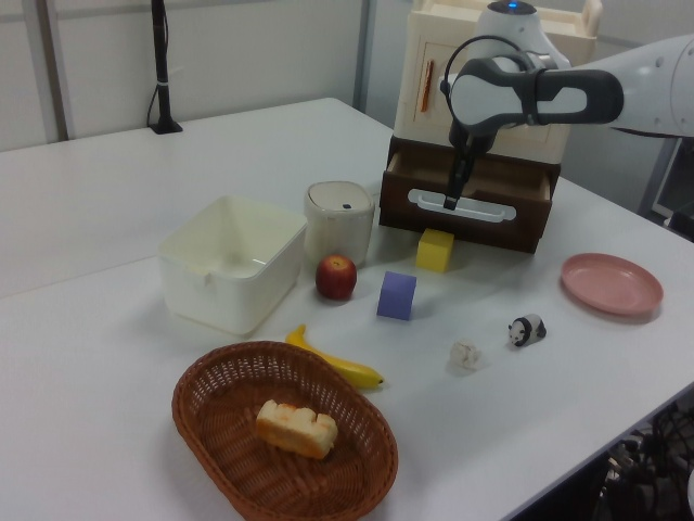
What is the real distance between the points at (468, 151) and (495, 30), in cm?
20.2
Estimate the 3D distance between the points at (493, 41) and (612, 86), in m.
0.25
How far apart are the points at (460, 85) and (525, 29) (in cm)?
12.9
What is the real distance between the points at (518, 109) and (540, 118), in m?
0.03
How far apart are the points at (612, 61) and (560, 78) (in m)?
0.06
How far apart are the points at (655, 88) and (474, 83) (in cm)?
23.0
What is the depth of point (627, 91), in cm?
71.9
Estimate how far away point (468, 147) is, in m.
1.06
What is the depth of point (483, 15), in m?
0.94
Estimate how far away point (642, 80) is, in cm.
70.9
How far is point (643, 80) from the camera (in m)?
0.71
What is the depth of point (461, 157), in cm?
107.4
